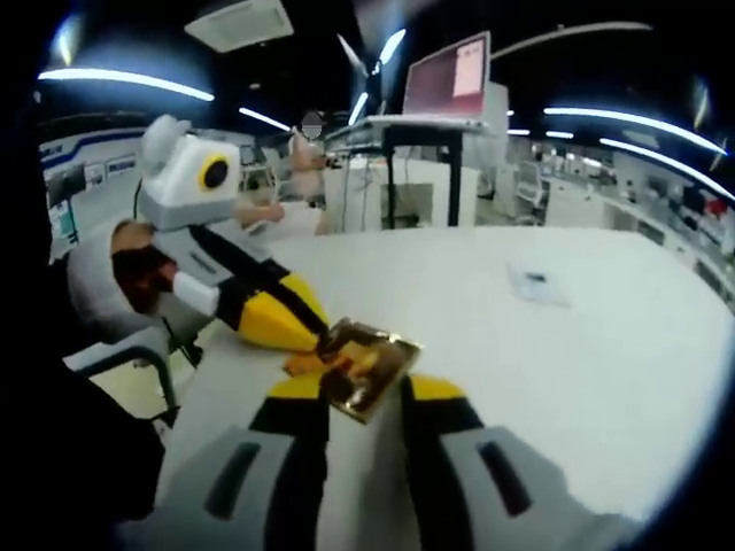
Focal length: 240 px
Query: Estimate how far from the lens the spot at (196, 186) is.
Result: 12.5 centimeters
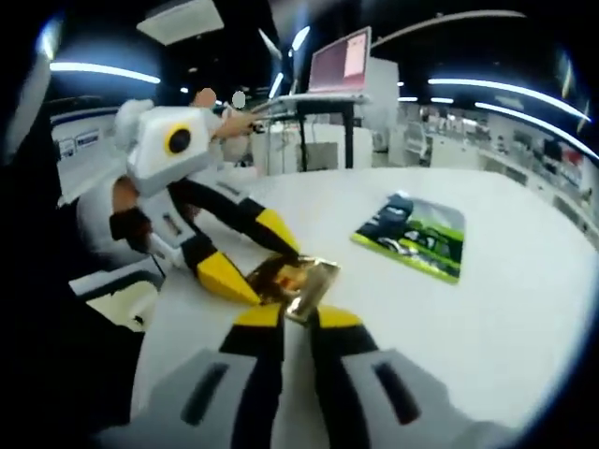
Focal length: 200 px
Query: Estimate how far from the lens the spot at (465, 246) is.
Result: 16.6 centimeters
